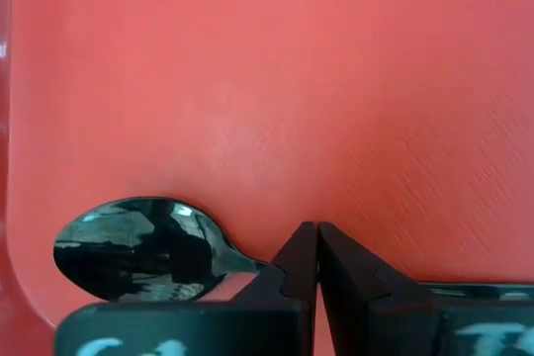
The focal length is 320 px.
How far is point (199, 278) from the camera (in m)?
0.111
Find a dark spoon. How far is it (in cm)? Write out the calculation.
Pixel: (141, 259)
Opposite edges: (53, 249), (237, 249)
Size in pixels = 237 − 53 = 184 px
True size ≈ 6.2 cm
Distance = focal length × true size ÷ size in pixels = 320 × 6.2 ÷ 184 = 10.8 cm
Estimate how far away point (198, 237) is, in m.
0.110
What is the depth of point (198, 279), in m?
0.111
